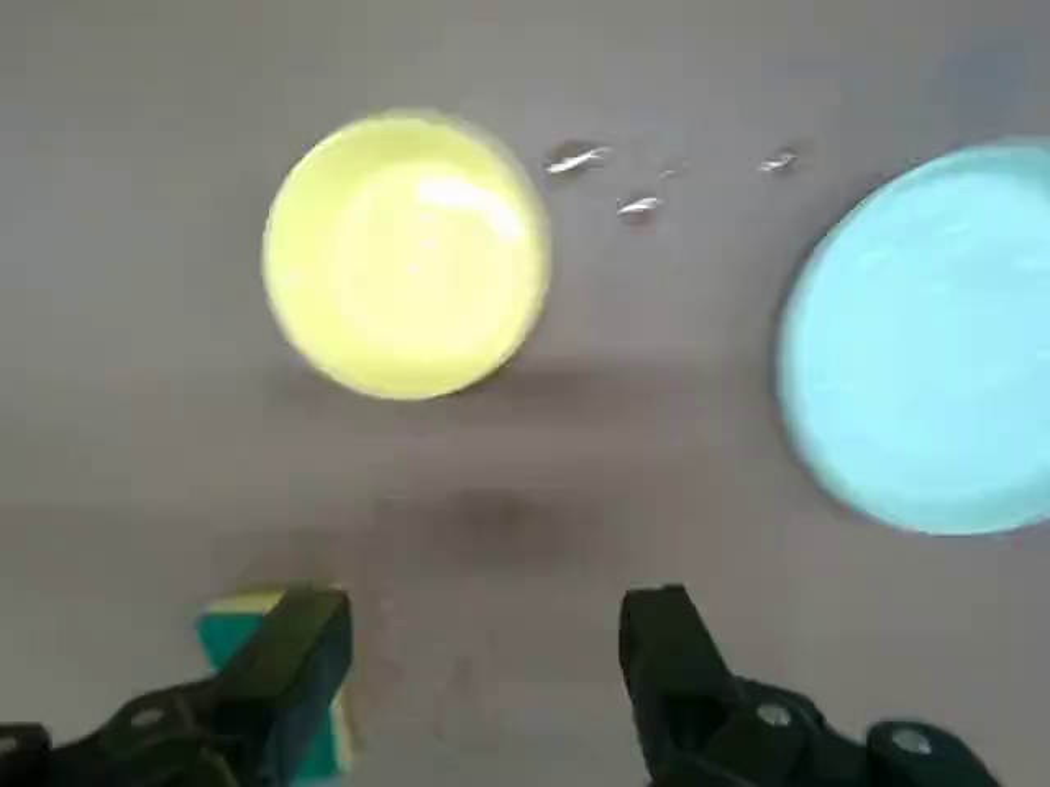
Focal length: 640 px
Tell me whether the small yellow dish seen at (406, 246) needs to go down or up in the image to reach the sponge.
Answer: Down
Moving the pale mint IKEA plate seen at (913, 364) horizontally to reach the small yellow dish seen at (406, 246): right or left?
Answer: Left
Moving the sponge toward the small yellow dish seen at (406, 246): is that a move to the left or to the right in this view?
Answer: Right
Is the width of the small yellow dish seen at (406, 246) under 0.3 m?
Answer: Yes
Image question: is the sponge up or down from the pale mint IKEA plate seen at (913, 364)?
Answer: Down
